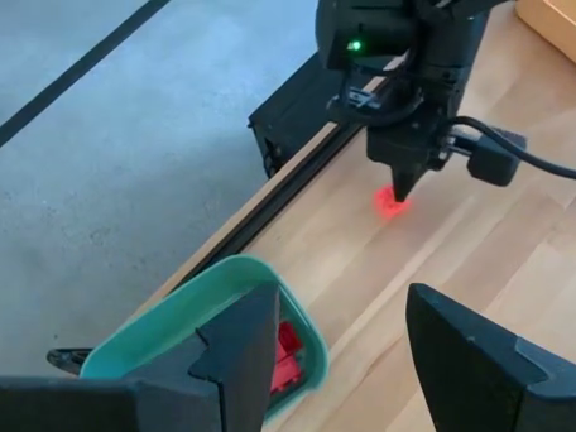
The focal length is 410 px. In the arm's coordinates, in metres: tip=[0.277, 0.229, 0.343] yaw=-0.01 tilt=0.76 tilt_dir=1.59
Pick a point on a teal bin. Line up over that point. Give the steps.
Teal bin: at (164, 326)
Going straight down, the gripper lands at: (329, 383)
Gap right in the image ≈ -0.167 m
Gap up in the image ≈ 0.053 m
Image right, in the arm's axes = (cos(yaw), sin(yaw)) = (cos(-0.01), sin(-0.01)) = (1.000, -0.010)
Image up, in the arm's axes = (-sin(yaw), cos(yaw)) = (0.010, 1.000)
Move = gap right × image right + gap up × image up = -0.167 × (1.000, -0.010) + 0.053 × (0.010, 1.000) = (-0.166, 0.055) m
Target = tip + move = (0.277, 0.229) + (-0.166, 0.055) = (0.111, 0.284) m
Distance to move = √((-0.166)² + 0.055²) = 0.175 m
Lined up already (within 0.02 m)? 0.175 ≥ 0.02, so no
